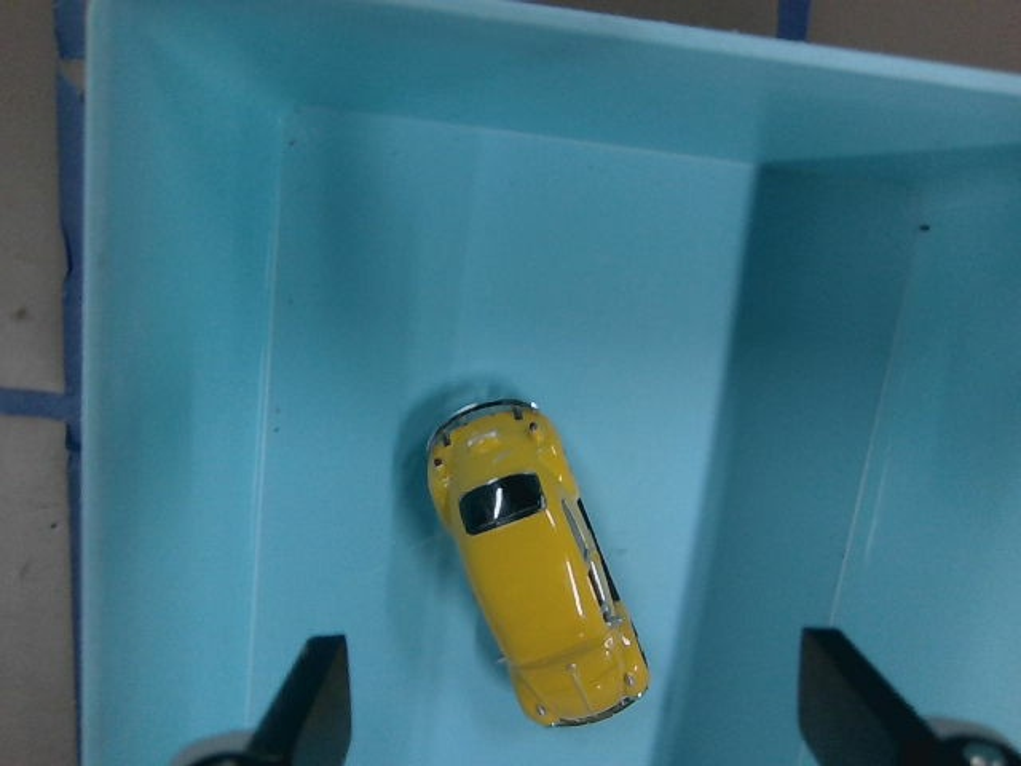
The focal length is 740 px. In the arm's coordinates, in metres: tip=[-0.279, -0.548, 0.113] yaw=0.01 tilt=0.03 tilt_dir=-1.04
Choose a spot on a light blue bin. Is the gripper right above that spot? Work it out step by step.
Light blue bin: at (736, 251)
Where the gripper would land: (549, 539)
Error right in the image: about 0.069 m
Error up in the image: about 0.091 m
Image right, in the arm's axes = (cos(yaw), sin(yaw)) = (cos(0.01), sin(0.01)) = (1.000, 0.010)
Image up, in the arm's axes = (-sin(yaw), cos(yaw)) = (-0.010, 1.000)
Move = error right * image right + error up * image up = 0.069 * (1.000, 0.010) + 0.091 * (-0.010, 1.000) = (0.068, 0.092) m
Target = tip + move = (-0.279, -0.548) + (0.068, 0.092) = (-0.211, -0.456) m
Length of the move = sqrt(0.068^2 + 0.092^2) = 0.114 m
Lined up (within 0.02 m)? 0.114 >= 0.02, so no
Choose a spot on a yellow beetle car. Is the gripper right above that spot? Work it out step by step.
Yellow beetle car: at (501, 482)
Where the gripper would land: (549, 539)
Error right in the image: about -0.015 m
Error up in the image: about 0.017 m
Image right, in the arm's axes = (cos(yaw), sin(yaw)) = (cos(0.01), sin(0.01)) = (1.000, 0.010)
Image up, in the arm's axes = (-sin(yaw), cos(yaw)) = (-0.010, 1.000)
Move = error right * image right + error up * image up = -0.015 * (1.000, 0.010) + 0.017 * (-0.010, 1.000) = (-0.015, 0.017) m
Target = tip + move = (-0.279, -0.548) + (-0.015, 0.017) = (-0.294, -0.531) m
Length of the move = sqrt((-0.015)^2 + 0.017^2) = 0.023 m
Lined up (within 0.02 m)? 0.023 >= 0.02, so no
